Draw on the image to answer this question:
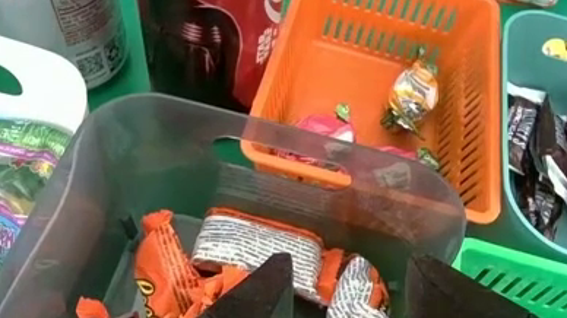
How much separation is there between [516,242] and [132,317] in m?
0.160

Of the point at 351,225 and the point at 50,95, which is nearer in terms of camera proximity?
the point at 50,95

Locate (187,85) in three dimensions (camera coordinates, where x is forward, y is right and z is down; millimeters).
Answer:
(227, -45, -34)

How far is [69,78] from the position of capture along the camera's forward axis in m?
0.177

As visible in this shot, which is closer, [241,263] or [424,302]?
[424,302]

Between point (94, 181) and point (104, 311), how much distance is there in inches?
1.95

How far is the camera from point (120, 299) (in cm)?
20.9

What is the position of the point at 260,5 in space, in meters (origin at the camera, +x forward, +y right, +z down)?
(0.198, -0.009, -0.062)

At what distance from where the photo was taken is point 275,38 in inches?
9.05

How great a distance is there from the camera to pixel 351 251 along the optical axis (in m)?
0.227

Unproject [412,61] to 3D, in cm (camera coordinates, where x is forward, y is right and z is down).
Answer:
(31.3, 8.4, -6.3)

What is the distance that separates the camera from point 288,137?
18.0 centimetres

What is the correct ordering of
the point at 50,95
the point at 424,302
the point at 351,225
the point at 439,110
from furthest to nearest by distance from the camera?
the point at 439,110 > the point at 351,225 > the point at 50,95 > the point at 424,302

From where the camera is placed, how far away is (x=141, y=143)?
18.6cm

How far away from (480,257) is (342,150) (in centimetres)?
7.2

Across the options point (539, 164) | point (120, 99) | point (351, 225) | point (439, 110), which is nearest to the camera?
point (120, 99)

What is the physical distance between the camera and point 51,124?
20.5 centimetres

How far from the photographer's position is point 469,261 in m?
0.190

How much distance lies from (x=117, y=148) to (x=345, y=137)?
118 mm

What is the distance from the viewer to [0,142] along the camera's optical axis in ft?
0.671

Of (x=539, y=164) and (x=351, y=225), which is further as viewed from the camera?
(x=539, y=164)

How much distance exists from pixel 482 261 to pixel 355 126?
4.72 inches

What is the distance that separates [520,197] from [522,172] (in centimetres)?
1.4
